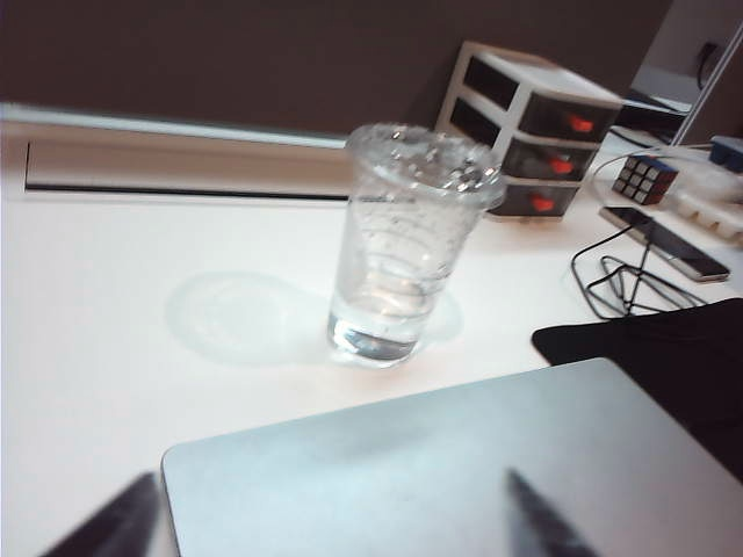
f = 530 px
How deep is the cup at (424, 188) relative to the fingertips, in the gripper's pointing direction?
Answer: 7.8 in ahead.
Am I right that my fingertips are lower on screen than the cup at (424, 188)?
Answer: Yes.
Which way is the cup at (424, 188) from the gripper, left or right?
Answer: Right, that's it.
